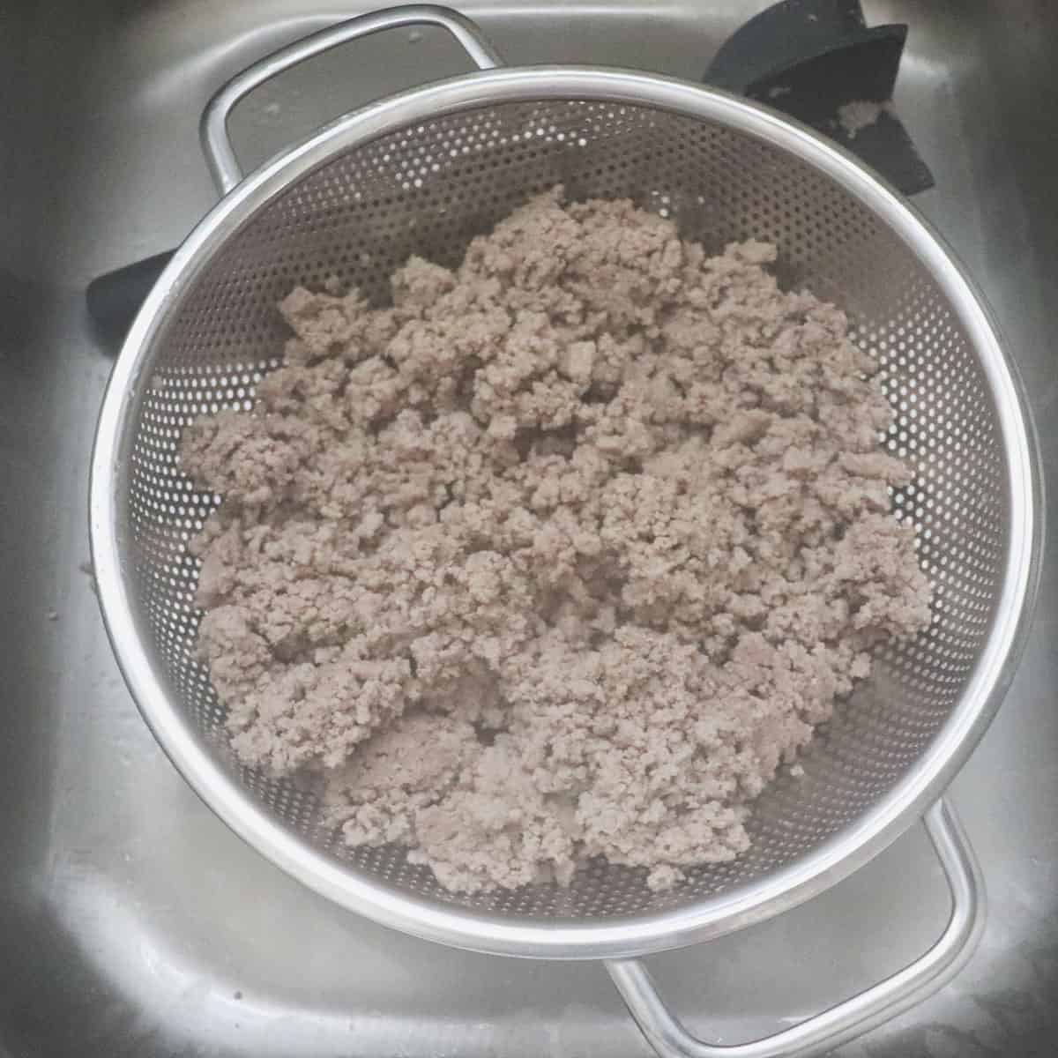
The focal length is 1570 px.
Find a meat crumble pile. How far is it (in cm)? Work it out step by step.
Pixel: (551, 549)
Edge pixels: (212, 681), (890, 412)
Apparent size = √((890 − 212)² + (681 − 412)²) = 729 px
Real size ≈ 19.9 cm
Depth = focal length × real size / apparent size = 1570 × 19.9 / 729 = 42.9 cm
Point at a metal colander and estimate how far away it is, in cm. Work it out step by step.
Pixel: (435, 215)
Edge pixels: (143, 310), (1019, 621)
Apparent size = √((1019 − 143)² + (621 − 310)²) = 930 px
Real size ≈ 25.1 cm
Depth = focal length × real size / apparent size = 1570 × 25.1 / 930 = 42.4 cm
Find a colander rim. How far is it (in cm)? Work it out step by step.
Pixel: (637, 925)
Edge pixels: (141, 317), (978, 740)
Apparent size = √((978 − 141)² + (740 − 317)²) = 938 px
Real size ≈ 24.0 cm
Depth = focal length × real size / apparent size = 1570 × 24.0 / 938 = 40.2 cm
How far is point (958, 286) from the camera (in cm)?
41.9
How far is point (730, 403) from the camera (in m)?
0.44
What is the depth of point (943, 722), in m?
0.41
